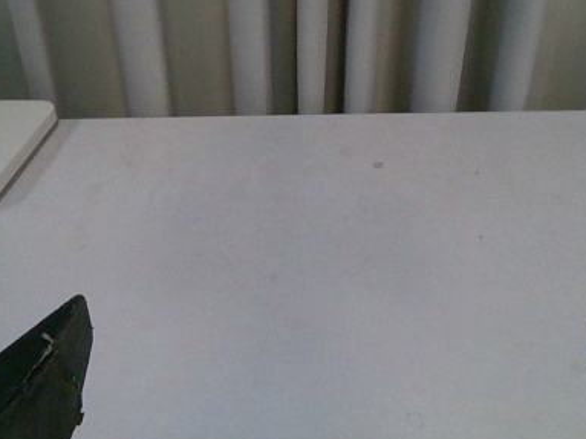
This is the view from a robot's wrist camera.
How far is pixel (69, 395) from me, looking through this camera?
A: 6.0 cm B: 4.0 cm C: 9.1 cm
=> C
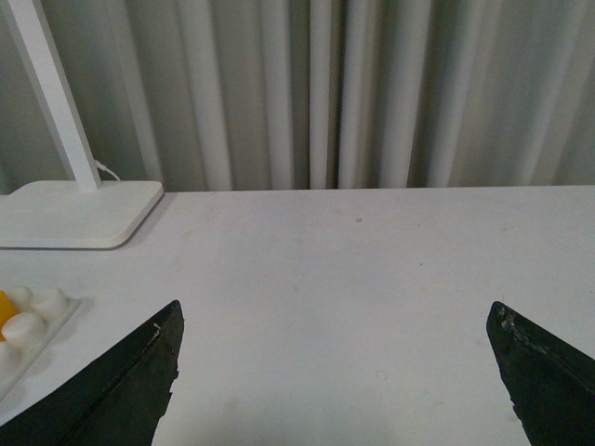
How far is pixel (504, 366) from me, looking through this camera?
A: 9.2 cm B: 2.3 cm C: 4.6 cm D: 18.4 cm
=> A
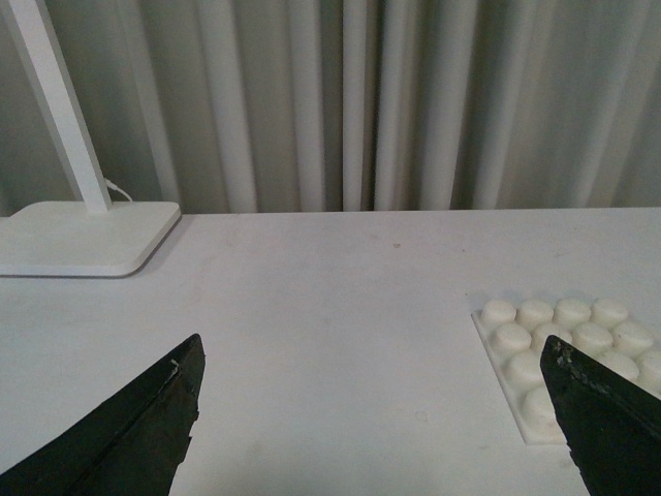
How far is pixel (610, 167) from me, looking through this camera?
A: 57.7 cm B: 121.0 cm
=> A
